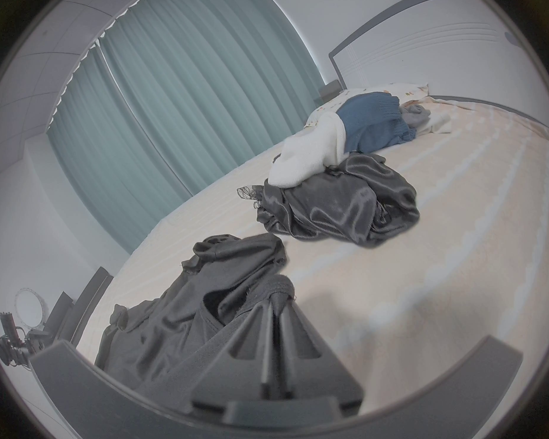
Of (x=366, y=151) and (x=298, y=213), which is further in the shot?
(x=366, y=151)

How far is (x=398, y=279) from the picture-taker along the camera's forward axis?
103 millimetres

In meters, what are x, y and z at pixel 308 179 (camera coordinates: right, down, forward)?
(0.051, -0.059, 0.222)

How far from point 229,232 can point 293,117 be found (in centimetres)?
140.1

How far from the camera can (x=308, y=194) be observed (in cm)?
19.8

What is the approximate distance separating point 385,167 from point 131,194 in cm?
222.5

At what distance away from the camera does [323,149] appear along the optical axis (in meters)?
0.22

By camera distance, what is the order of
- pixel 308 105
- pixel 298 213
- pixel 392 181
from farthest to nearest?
1. pixel 308 105
2. pixel 298 213
3. pixel 392 181

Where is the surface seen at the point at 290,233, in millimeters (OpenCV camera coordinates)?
(21, 19, 200)

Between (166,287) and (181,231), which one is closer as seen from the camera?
(166,287)

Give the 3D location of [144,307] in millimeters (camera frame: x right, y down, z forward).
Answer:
(-277, 187, 235)

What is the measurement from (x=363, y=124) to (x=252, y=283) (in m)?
0.31

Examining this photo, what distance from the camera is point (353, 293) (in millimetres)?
116

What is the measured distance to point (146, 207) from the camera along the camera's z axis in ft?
4.92

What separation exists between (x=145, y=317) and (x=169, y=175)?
1.57 metres

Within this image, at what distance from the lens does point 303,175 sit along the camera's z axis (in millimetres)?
227

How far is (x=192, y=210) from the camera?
2.387 ft

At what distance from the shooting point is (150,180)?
1.35 metres

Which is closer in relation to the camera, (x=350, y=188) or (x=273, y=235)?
(x=350, y=188)

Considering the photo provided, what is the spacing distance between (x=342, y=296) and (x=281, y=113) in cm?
151.0

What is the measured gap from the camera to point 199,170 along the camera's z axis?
139.1 centimetres

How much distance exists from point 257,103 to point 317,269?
148.3 centimetres

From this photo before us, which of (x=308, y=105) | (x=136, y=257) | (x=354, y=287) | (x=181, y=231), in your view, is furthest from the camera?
(x=308, y=105)
